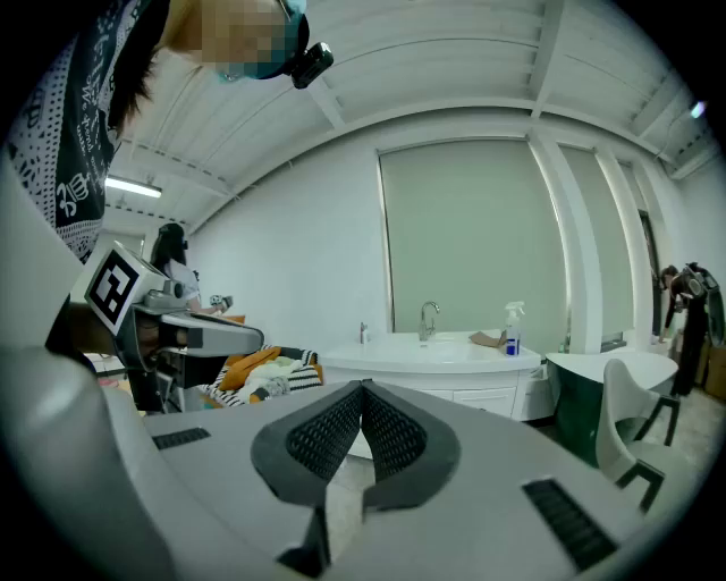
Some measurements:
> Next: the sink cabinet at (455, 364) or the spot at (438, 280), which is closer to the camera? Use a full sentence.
Comparing the sink cabinet at (455, 364) and the spot at (438, 280), the smaller distance from the camera belongs to the sink cabinet at (455, 364).
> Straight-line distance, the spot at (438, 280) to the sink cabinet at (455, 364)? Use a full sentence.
Measured in 3D, the distance from the spot at (438, 280) to the sink cabinet at (455, 364) is 0.78 m.
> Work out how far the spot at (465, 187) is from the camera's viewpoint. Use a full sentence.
In this image, the depth of the spot at (465, 187) is roughly 1.18 m.
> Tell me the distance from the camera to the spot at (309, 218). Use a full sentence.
Seen from the camera, the spot at (309, 218) lies at a depth of 1.48 m.
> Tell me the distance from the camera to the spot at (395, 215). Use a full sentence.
The distance between the lens and the spot at (395, 215) is 1.37 m.
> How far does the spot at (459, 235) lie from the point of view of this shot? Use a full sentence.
From the viewpoint of this photo, the spot at (459, 235) is 1.20 m away.
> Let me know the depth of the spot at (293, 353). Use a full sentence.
The range from the camera to the spot at (293, 353) is 1.41 m.
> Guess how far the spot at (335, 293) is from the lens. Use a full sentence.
Measured from the camera, the spot at (335, 293) is 1.35 m away.
